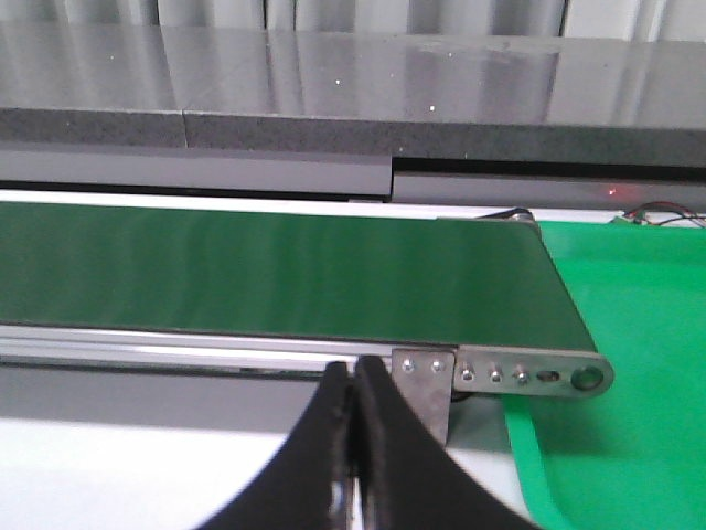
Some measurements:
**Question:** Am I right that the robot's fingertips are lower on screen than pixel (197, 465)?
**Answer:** No

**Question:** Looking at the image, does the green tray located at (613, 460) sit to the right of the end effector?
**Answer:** Yes

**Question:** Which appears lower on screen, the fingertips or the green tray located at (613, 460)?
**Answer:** The green tray located at (613, 460)

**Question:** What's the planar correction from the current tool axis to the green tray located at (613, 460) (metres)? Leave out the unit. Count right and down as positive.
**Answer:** [0.144, 0.147]

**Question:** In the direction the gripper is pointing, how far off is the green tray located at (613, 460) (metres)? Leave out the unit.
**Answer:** 0.150

